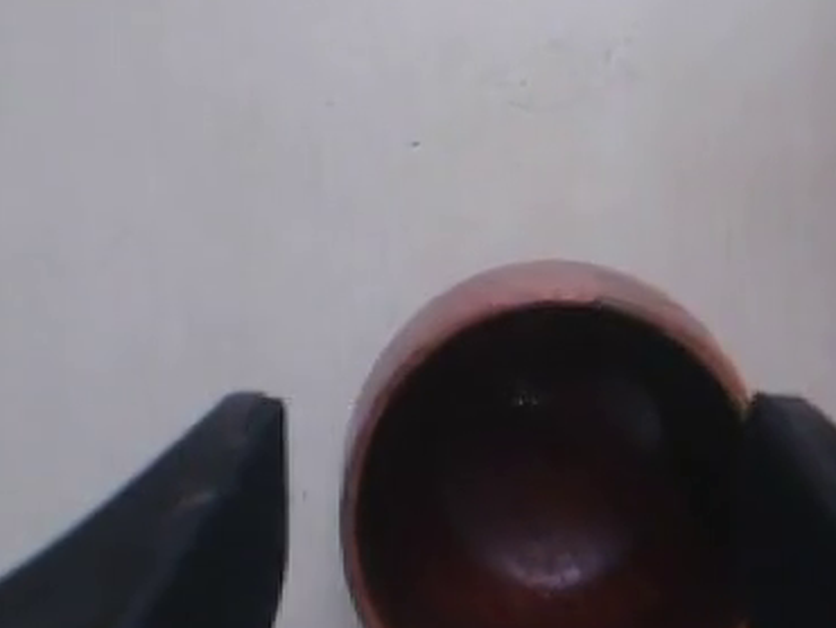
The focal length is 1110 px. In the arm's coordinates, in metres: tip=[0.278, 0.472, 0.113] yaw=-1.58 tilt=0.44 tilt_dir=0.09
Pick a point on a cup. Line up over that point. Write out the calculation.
Cup: pixel (550, 529)
Where the gripper would land: (534, 375)
Gap right in the image ≈ 0.003 m
Gap up in the image ≈ -0.031 m
Image right, in the arm's axes = (cos(yaw), sin(yaw)) = (cos(-1.58), sin(-1.58)) = (-0.009, -1.000)
Image up, in the arm's axes = (-sin(yaw), cos(yaw)) = (1.000, -0.009)
Move = gap right × image right + gap up × image up = 0.003 × (-0.009, -1.000) + (-0.031) × (1.000, -0.009) = (-0.031, -0.003) m
Target = tip + move = (0.278, 0.472) + (-0.031, -0.003) = (0.247, 0.469) m
Distance to move = √((-0.031)² + (-0.003)²) = 0.031 m
Lined up before the move (within 0.02 m)? 0.031 ≥ 0.02, so no
